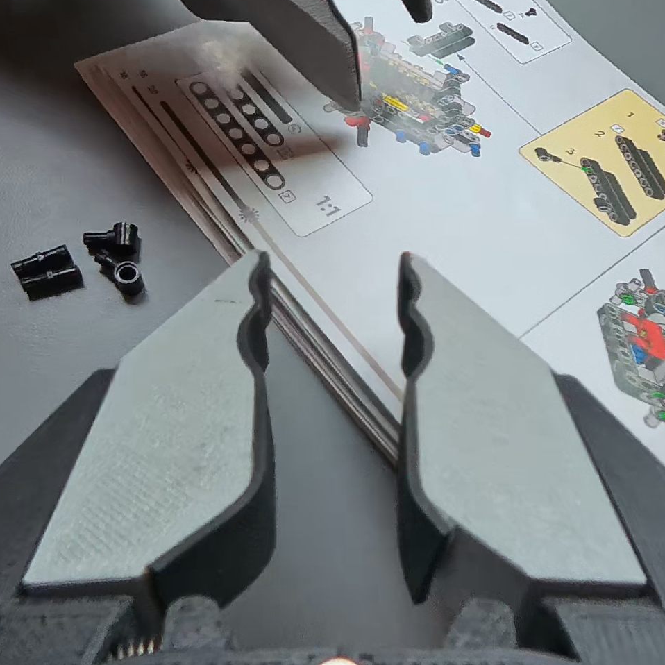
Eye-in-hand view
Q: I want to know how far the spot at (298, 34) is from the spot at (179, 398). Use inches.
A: Estimated: 5 in.
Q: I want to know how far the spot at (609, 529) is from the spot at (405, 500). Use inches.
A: Estimated: 1 in.
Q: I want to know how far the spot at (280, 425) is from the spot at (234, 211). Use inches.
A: Estimated: 3 in.
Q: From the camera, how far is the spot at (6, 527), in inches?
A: Roughly 3 in.
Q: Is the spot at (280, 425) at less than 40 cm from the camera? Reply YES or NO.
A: YES
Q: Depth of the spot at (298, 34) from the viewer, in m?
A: The spot at (298, 34) sits about 0.17 m away.
